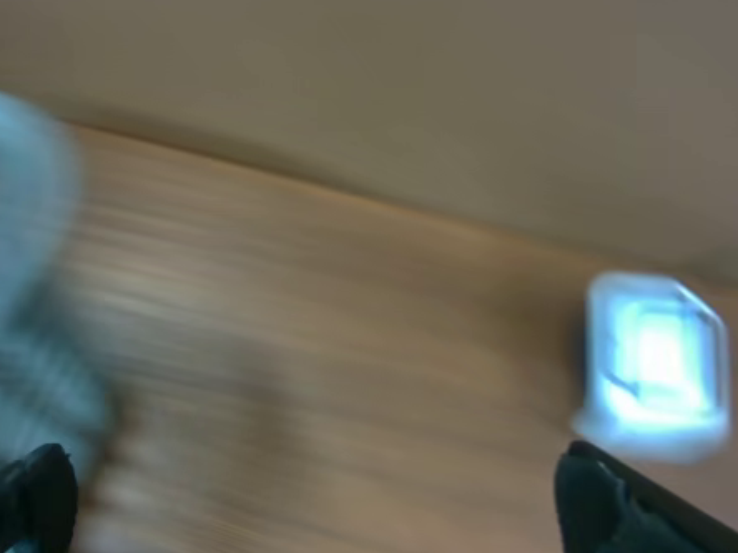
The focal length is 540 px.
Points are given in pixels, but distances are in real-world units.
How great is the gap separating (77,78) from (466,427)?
1.665 ft

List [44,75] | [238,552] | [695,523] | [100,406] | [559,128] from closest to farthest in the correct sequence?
[695,523]
[238,552]
[100,406]
[559,128]
[44,75]

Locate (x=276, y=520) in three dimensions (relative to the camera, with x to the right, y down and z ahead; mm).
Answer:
(-72, 192, 415)

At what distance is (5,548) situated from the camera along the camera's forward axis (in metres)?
0.072

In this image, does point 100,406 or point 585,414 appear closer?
point 100,406

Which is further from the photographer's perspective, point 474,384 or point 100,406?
point 474,384

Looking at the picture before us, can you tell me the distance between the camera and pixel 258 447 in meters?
0.441

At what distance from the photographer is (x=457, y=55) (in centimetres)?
42.0

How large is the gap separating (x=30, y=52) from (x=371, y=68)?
1.136 feet

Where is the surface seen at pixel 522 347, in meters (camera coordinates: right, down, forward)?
(0.142, 0.067, 0.517)

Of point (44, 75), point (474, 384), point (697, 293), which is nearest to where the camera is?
point (474, 384)

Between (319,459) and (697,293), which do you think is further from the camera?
(697,293)

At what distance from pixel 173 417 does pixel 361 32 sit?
0.348 metres

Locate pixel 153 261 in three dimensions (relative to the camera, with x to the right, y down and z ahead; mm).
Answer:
(-211, -15, 513)

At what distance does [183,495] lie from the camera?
0.414 metres

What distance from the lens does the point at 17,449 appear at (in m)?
0.346

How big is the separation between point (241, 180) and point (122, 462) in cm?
30.6

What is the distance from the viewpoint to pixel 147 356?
466 millimetres

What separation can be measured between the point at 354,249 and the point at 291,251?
6.4 cm

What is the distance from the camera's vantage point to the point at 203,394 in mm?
456

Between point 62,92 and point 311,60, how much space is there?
0.966 feet

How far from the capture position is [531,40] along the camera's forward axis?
15.65 inches

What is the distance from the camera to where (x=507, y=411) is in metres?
0.485
